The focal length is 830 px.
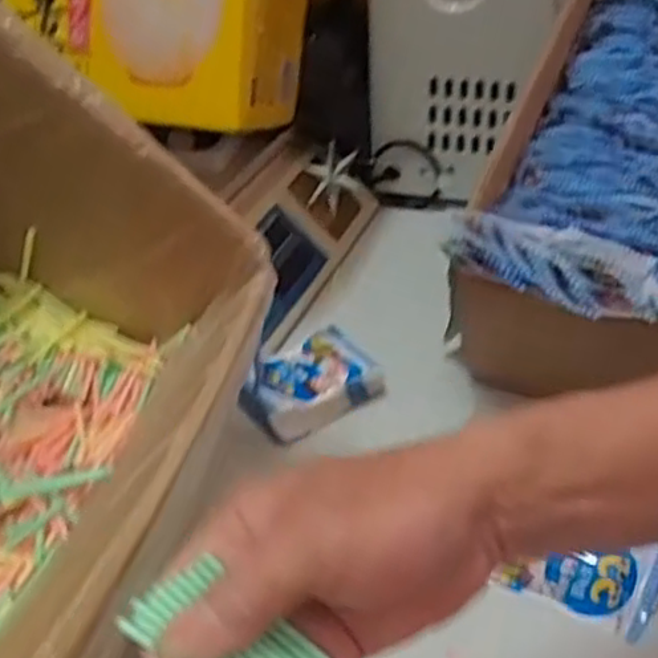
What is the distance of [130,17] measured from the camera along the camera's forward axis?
0.608 meters

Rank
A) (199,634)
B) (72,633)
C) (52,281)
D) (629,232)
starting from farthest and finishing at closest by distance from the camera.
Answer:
(629,232) > (52,281) > (72,633) > (199,634)

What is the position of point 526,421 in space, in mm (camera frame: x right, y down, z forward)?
(74, 35, 311)

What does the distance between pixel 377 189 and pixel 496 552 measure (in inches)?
26.96

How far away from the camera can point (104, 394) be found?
52.3 centimetres

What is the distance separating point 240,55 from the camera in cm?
62.8

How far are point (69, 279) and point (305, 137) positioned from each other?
0.374 m

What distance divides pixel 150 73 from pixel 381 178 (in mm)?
367

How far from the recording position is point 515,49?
84.1 centimetres

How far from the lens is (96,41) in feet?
2.031

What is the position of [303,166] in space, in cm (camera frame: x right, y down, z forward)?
(-2.6, -16.1, 84.3)

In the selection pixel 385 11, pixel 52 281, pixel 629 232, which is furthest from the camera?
pixel 385 11

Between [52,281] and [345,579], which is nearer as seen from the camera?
[345,579]

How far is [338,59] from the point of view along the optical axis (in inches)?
34.36

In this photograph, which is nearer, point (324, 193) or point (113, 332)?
point (113, 332)

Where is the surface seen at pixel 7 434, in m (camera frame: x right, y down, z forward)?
(-0.183, 0.060, 0.467)

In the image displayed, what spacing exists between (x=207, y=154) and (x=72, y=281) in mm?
294

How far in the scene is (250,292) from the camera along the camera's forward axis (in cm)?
47.1

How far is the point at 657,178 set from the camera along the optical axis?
0.676 metres

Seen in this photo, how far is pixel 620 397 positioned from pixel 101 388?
325 mm

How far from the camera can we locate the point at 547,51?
86.0cm

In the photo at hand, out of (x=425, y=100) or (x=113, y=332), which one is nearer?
(x=113, y=332)

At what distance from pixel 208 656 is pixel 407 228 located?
73.0 centimetres
